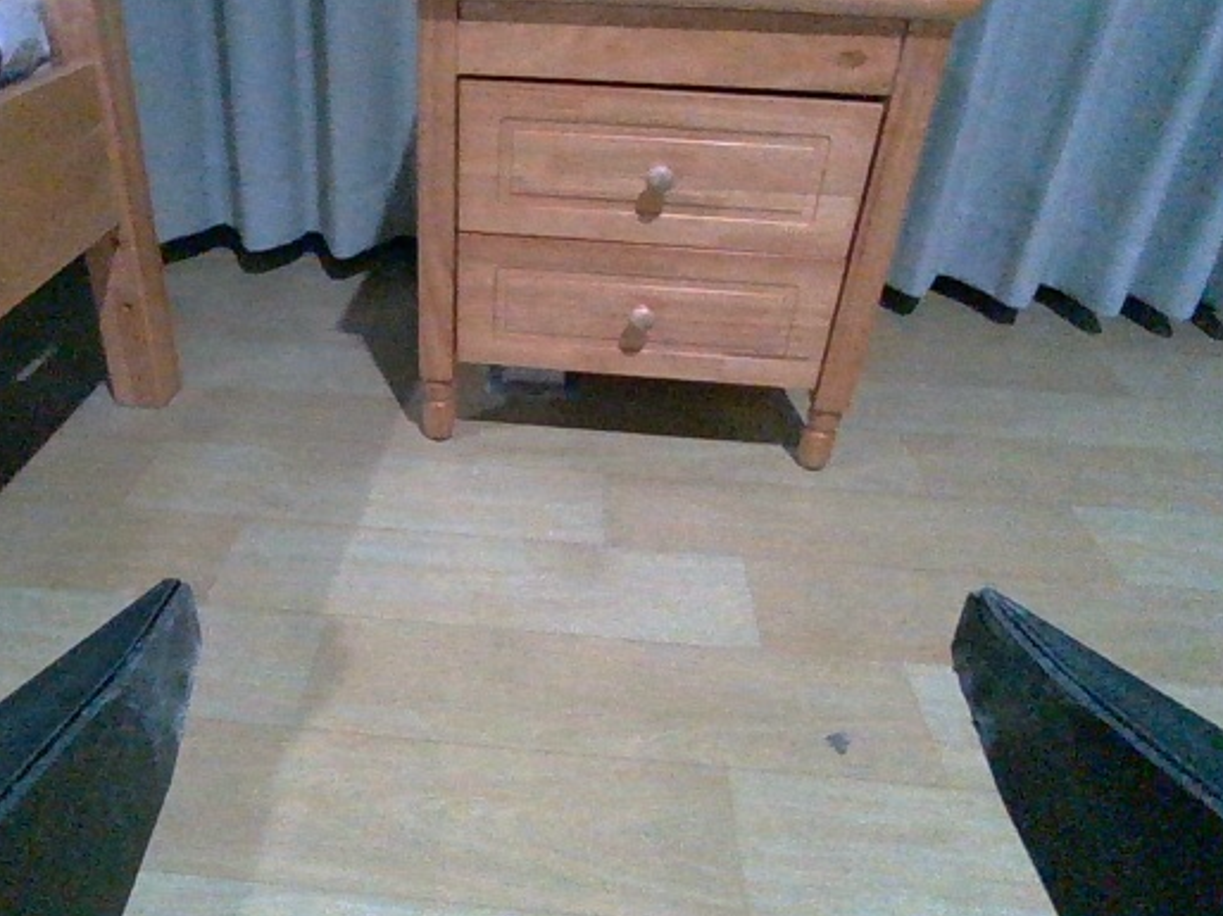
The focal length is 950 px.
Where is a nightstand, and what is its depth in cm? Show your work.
Location: (674, 122)
Edge pixels: (420, 181), (902, 208)
Size in pixels = sqrt((902 - 420)^2 + (208 - 181)^2) = 483 px
True size: about 42.8 cm
Depth = focal length * true size / size in pixels = 950 * 42.8 / 483 = 84.2 cm
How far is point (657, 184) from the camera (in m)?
0.853
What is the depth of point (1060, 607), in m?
0.838
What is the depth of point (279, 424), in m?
1.065
